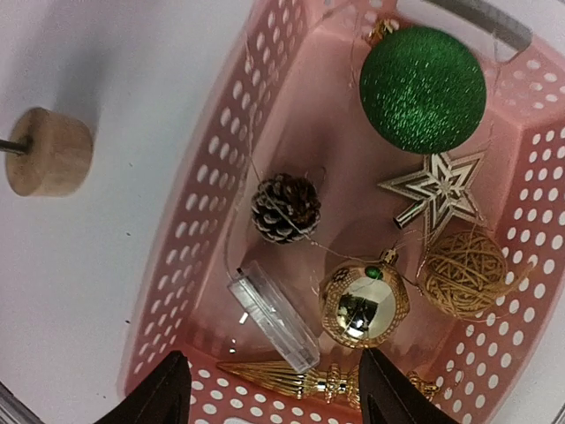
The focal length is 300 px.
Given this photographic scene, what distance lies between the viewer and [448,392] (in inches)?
6.36

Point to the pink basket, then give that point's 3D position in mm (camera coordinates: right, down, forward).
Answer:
(207,230), at (-42, 11, 182)

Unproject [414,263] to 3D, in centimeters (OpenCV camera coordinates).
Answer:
(9.6, 3.6, 19.5)

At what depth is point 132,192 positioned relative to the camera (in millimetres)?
224

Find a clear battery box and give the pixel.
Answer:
(273, 324)

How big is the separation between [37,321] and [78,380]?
77mm

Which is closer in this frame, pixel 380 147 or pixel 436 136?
pixel 436 136

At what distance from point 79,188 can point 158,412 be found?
0.759 feet

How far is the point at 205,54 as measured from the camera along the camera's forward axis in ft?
0.704

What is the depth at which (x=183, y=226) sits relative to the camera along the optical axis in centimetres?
14.7

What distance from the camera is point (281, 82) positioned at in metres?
0.199

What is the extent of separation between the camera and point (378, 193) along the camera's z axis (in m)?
0.199

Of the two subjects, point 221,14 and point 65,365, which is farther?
point 65,365

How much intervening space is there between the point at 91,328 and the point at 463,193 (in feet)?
1.090

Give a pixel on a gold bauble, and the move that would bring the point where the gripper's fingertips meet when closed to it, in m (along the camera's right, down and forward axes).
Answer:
(362, 306), offset (0.048, 0.000, 0.066)

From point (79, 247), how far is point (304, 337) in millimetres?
206

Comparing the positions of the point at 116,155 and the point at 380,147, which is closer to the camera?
the point at 380,147

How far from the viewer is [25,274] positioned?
9.62 inches

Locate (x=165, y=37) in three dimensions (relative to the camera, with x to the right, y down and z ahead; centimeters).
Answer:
(-9.5, -14.9, 21.8)

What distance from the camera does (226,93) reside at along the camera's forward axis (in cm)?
13.3
